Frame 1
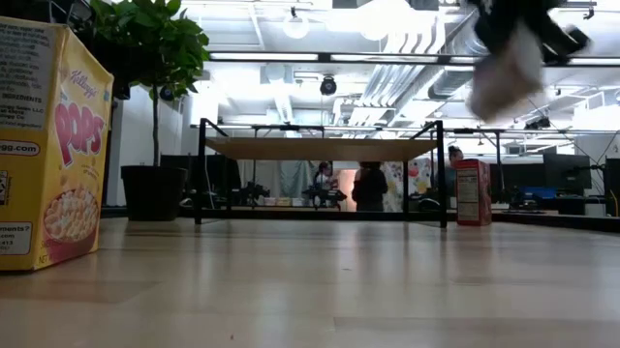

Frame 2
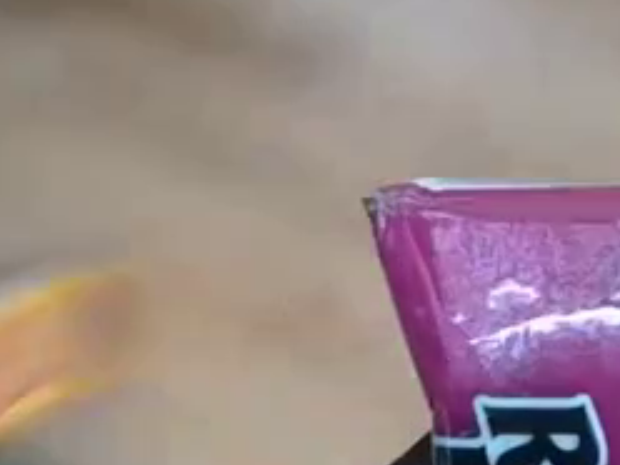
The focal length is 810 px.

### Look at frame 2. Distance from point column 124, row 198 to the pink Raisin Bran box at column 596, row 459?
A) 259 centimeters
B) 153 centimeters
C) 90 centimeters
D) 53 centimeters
D) 53 centimeters

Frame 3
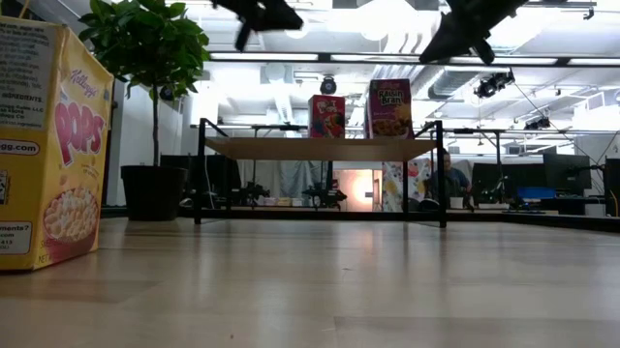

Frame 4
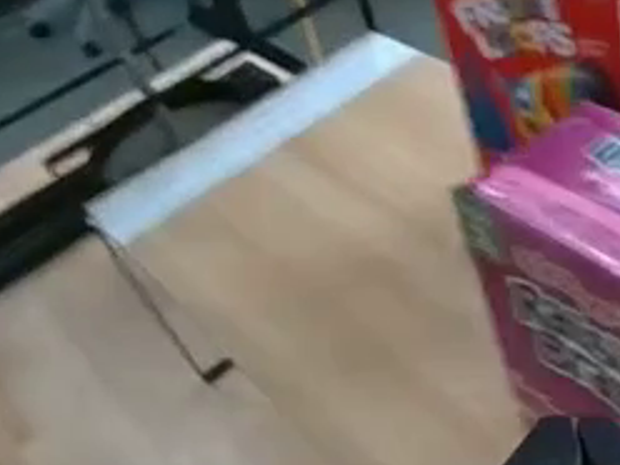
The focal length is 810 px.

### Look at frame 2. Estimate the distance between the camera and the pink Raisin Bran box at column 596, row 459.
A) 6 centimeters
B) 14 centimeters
A) 6 centimeters

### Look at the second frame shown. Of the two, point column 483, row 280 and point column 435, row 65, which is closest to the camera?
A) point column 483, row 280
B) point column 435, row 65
A) point column 483, row 280

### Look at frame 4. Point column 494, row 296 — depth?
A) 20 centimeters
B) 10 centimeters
A) 20 centimeters

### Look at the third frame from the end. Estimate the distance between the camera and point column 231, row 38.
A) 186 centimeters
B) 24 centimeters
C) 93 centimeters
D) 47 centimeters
D) 47 centimeters

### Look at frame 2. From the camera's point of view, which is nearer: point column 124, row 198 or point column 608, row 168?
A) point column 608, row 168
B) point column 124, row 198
A) point column 608, row 168

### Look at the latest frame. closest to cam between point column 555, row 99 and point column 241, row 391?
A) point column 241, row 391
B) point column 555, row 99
B) point column 555, row 99

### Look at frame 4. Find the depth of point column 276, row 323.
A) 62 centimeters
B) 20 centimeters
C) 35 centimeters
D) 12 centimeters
C) 35 centimeters

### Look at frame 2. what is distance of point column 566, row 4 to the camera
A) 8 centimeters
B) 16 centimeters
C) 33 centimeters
C) 33 centimeters

